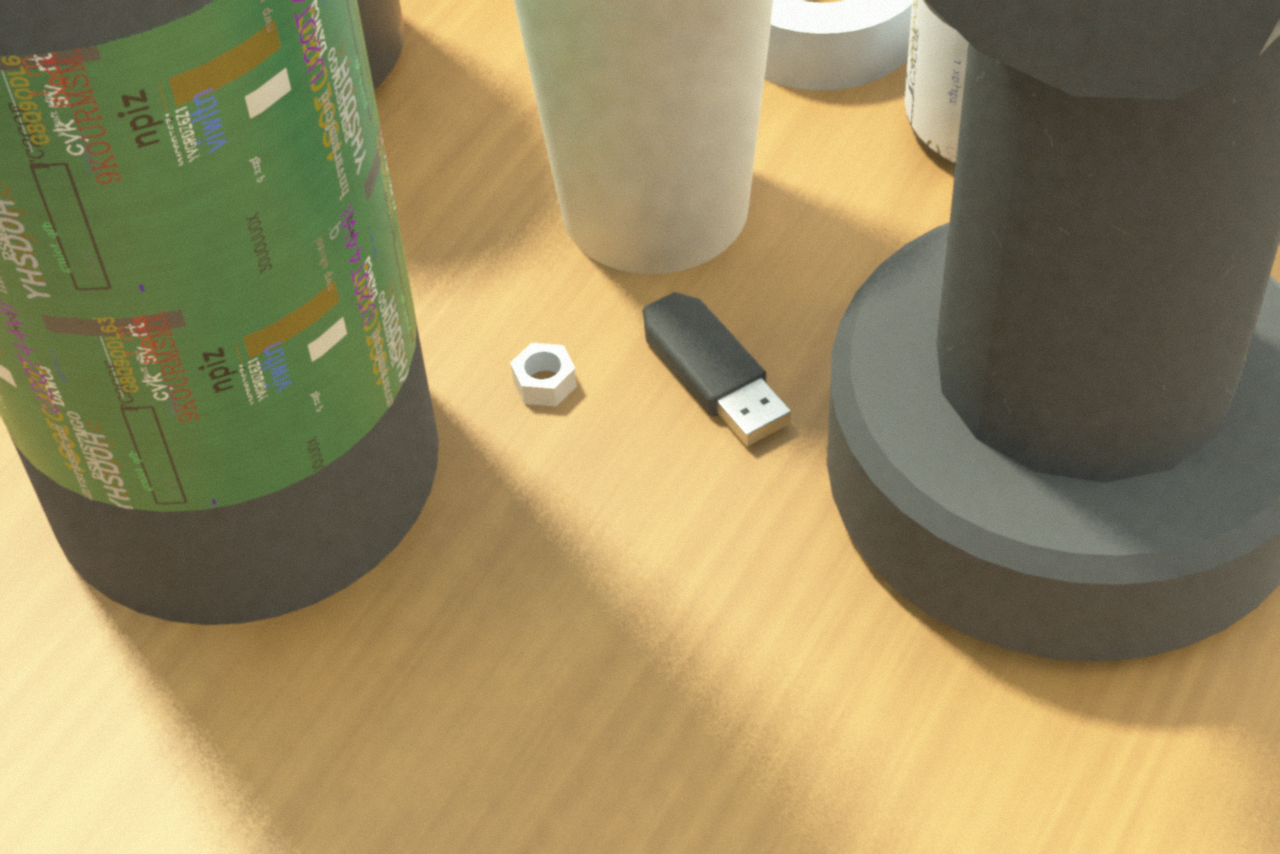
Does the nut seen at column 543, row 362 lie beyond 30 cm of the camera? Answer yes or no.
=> yes
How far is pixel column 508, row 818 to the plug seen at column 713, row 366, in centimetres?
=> Roughly 11.8 cm in a straight line.
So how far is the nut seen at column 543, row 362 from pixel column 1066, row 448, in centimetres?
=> Around 13.0 cm.
